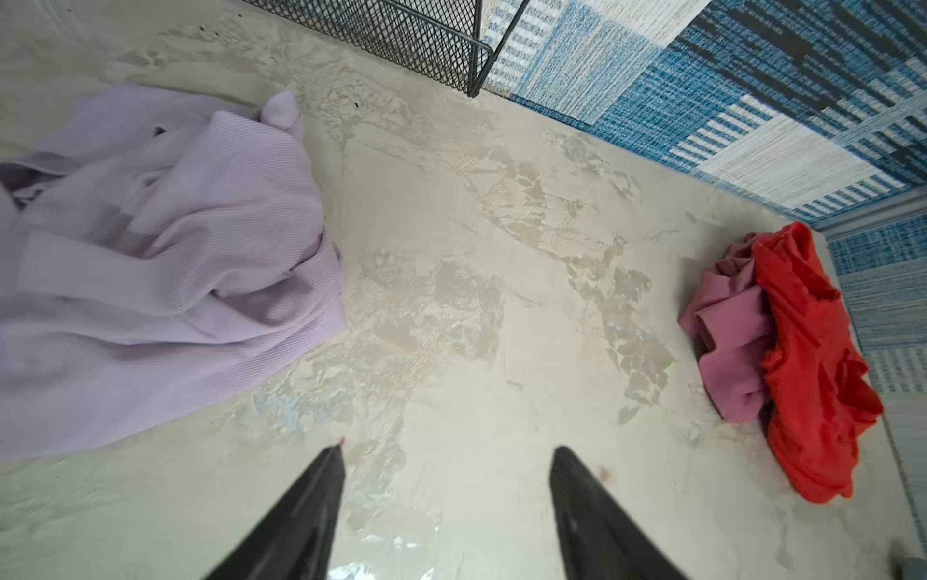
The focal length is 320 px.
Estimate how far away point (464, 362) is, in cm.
28.9
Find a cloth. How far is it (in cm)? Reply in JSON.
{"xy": [161, 271], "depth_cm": 19.0}
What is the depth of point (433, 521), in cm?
24.6
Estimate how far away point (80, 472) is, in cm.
18.9
